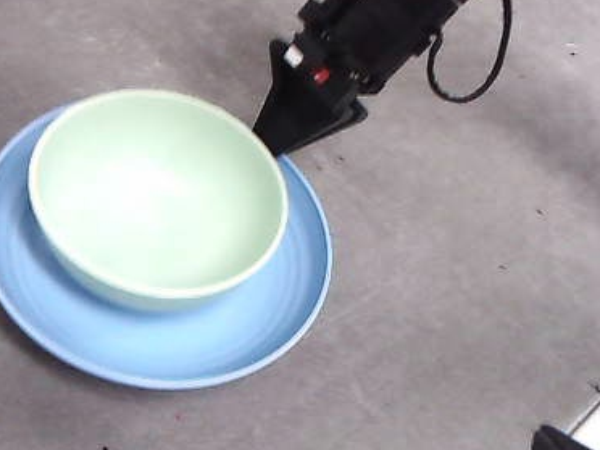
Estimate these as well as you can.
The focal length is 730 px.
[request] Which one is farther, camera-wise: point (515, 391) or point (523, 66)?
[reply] Point (523, 66).
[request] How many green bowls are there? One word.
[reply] One
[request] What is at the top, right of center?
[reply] a black robot gripper
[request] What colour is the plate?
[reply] light blue
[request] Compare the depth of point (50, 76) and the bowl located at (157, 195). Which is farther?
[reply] Point (50, 76).
